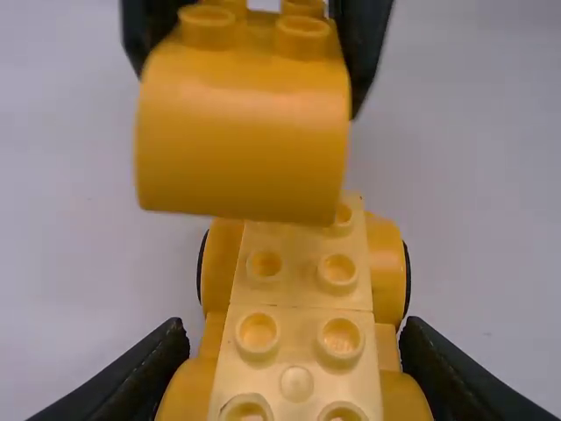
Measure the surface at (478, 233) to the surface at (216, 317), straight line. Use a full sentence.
The real-world distance between the surface at (478, 233) and the surface at (216, 317) is approximately 0.107 m.

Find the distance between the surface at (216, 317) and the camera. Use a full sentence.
In this image, the depth of the surface at (216, 317) is roughly 0.089 m.

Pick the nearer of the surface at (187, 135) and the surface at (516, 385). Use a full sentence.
Looking at the surface at (187, 135) and the surface at (516, 385), the camera sits closer to the surface at (187, 135).

